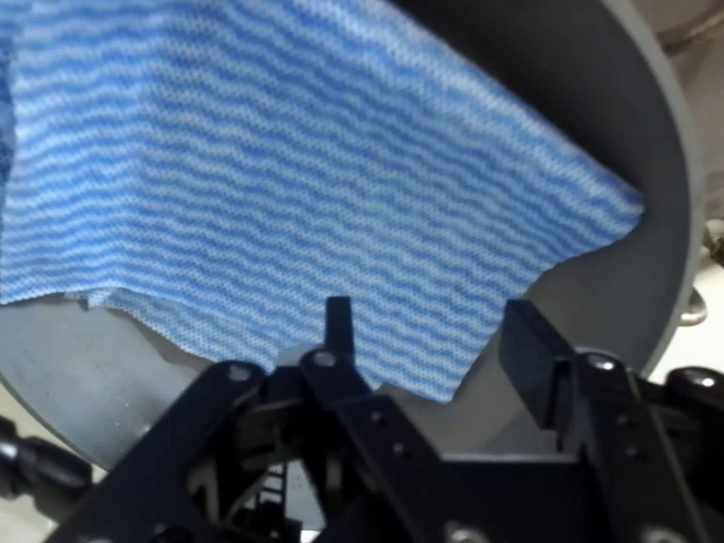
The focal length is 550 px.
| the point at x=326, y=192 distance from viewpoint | 0.18 m |
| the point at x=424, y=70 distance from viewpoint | 0.14 m |
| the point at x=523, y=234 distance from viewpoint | 0.18 m |
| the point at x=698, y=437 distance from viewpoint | 0.12 m |
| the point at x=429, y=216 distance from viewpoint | 0.18 m |
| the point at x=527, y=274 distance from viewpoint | 0.19 m |
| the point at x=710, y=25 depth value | 0.20 m |
